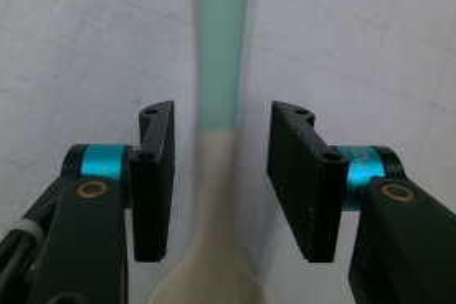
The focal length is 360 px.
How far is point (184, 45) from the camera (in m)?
0.116
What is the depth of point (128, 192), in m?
0.075
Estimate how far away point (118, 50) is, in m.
0.115
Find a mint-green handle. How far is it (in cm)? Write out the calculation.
Location: (220, 10)
Edge pixels: (199, 22), (243, 23)
Apparent size = √((243 − 199)² + (23 − 22)²) = 44 px
True size ≈ 1.5 cm
Distance from the camera = focal length × true size / apparent size = 360 × 1.5 / 44 = 12.3 cm
